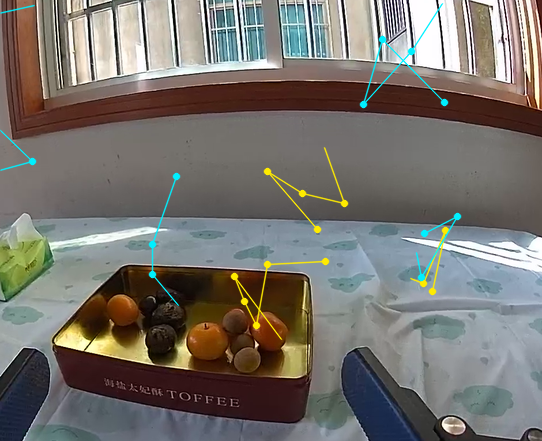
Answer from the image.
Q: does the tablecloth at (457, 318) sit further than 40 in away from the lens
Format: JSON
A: {"value": false}
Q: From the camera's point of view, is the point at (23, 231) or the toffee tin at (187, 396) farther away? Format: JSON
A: {"value": "point at (23, 231)"}
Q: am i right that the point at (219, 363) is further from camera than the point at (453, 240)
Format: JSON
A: {"value": false}
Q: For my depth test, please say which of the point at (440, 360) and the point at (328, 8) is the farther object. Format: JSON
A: {"value": "point at (328, 8)"}
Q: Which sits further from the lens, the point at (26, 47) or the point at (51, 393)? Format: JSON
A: {"value": "point at (26, 47)"}
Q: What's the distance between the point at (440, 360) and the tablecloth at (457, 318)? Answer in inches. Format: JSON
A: {"value_in": 3.6}
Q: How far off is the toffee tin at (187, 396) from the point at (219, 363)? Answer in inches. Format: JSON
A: {"value_in": 2.9}
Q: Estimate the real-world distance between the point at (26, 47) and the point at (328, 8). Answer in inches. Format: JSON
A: {"value_in": 35.0}
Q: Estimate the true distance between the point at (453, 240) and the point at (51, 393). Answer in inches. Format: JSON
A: {"value_in": 27.2}
